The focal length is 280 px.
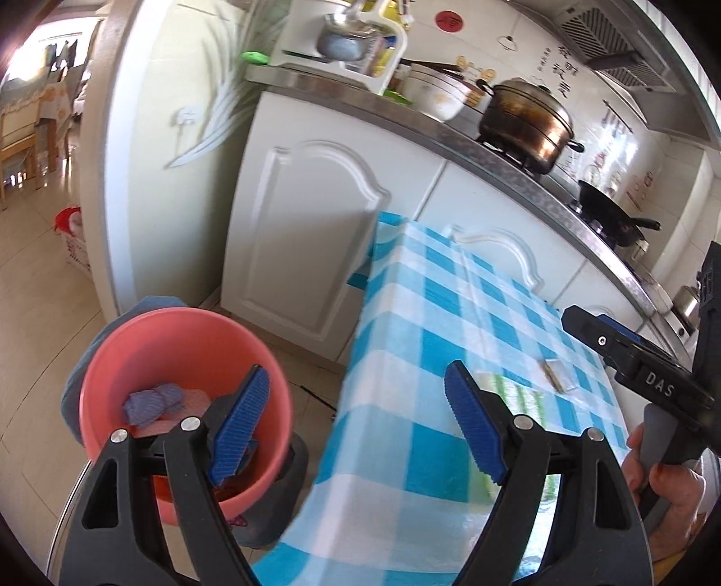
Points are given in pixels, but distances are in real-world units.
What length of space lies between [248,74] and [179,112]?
16.2 centimetres

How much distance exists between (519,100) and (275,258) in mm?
746

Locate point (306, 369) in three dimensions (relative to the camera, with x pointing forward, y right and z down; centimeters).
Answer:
(83.5, -15.8, 23.6)

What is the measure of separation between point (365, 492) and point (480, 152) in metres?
0.516

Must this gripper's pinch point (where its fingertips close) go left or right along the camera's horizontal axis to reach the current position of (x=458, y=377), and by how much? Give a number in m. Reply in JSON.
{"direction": "right", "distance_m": 0.041}

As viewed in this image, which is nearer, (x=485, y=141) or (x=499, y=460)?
(x=499, y=460)

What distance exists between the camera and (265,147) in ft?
1.655

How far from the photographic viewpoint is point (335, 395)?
806 millimetres

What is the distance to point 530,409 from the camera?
0.684 ft

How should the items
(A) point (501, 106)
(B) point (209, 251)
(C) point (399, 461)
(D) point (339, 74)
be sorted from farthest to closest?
(B) point (209, 251)
(A) point (501, 106)
(D) point (339, 74)
(C) point (399, 461)

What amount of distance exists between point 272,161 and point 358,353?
0.466 m

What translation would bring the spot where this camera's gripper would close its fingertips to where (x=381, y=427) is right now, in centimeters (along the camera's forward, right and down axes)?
(4.4, 1.8, 5.6)

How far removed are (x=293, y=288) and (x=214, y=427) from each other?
640 millimetres

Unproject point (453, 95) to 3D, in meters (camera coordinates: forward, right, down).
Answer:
(0.395, 0.180, -0.372)

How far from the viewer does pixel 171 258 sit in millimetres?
564

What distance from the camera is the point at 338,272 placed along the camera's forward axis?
64.1cm

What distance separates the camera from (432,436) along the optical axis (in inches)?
7.17

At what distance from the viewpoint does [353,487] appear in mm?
133

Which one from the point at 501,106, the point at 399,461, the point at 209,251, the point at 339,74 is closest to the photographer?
the point at 399,461

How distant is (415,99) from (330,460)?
1.844 feet

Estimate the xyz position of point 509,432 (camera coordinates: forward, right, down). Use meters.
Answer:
(0.067, 0.046, 0.042)

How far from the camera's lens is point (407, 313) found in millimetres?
287

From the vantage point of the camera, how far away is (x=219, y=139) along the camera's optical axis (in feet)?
1.667

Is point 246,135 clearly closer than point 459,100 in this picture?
No

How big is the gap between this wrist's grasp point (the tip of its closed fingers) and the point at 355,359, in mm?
126

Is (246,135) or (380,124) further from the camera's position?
(246,135)

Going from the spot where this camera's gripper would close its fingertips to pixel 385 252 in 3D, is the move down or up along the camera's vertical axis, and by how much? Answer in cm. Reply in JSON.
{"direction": "up", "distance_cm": 10.1}
